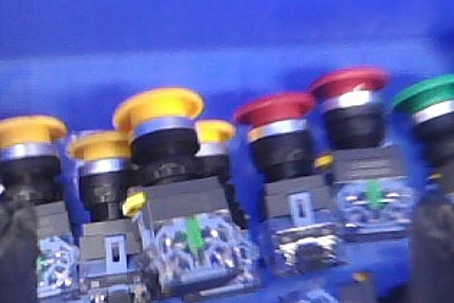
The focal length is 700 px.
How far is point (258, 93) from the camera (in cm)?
35.6
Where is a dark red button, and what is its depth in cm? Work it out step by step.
Location: (291, 104)
Edges: (233, 117), (312, 101)
Apparent size = sqrt((312 - 233)^2 + (117 - 101)^2) = 81 px
True size: about 3.7 cm
Depth = focal length * true size / apparent size = 700 * 3.7 / 81 = 32.0 cm
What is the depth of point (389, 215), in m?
0.307
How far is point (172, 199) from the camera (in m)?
0.273
